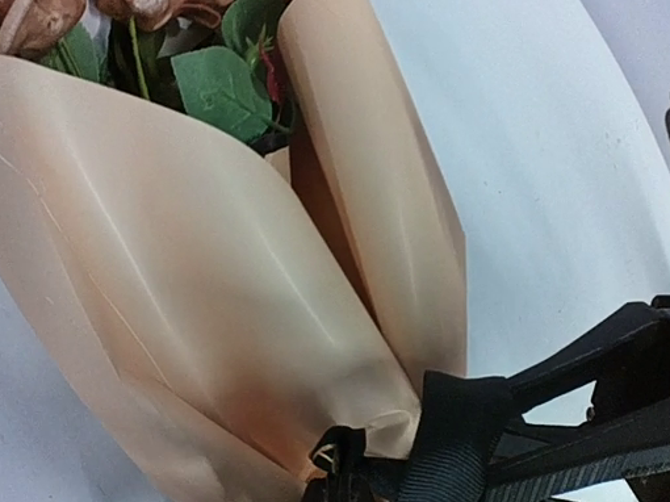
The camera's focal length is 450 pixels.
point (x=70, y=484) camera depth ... 12.9 cm
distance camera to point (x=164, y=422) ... 9.6 cm
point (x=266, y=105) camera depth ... 15.1 cm
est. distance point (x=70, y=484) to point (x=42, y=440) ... 1.9 cm
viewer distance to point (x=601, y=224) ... 32.5 cm
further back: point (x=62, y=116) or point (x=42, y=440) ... point (x=42, y=440)
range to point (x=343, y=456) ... 9.0 cm
